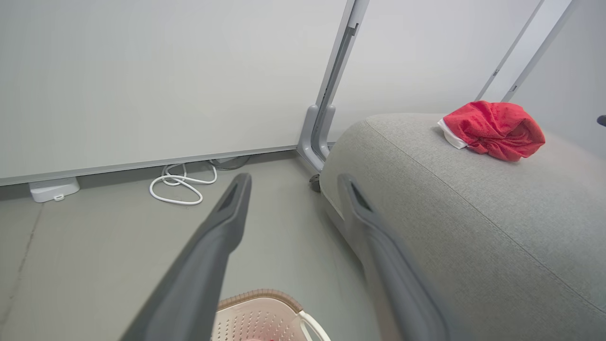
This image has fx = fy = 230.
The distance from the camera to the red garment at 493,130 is 42 cm.
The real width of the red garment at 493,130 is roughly 11 cm.
